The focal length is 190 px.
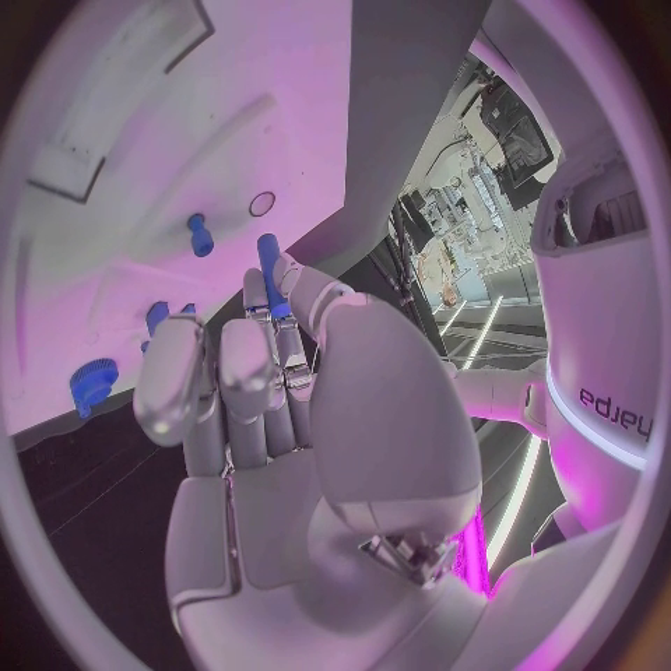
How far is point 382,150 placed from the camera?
0.533 feet

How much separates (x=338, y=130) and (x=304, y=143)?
1.23 inches

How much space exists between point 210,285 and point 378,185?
239 millimetres

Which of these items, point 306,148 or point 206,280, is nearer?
point 306,148

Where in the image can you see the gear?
(94, 382)

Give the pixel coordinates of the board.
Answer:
[139, 113]

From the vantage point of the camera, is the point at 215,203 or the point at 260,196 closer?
the point at 215,203

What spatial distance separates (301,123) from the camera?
0.090 m

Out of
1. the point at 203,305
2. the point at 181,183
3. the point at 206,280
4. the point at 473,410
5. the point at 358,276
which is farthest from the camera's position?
the point at 358,276

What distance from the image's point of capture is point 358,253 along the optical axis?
20.50 inches

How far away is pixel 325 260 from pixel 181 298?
283 millimetres

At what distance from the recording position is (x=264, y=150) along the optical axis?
92mm

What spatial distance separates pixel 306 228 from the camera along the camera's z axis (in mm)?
217

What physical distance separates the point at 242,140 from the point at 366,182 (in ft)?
0.576

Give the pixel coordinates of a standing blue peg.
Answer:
[200, 232]

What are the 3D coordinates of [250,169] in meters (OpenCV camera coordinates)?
(-0.050, -0.084, 0.097)

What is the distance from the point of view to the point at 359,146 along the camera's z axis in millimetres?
140

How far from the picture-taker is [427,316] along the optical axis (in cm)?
128.5

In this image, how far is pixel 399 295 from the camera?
670 millimetres

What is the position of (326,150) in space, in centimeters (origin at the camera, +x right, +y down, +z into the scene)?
(-0.2, -11.8, 12.4)
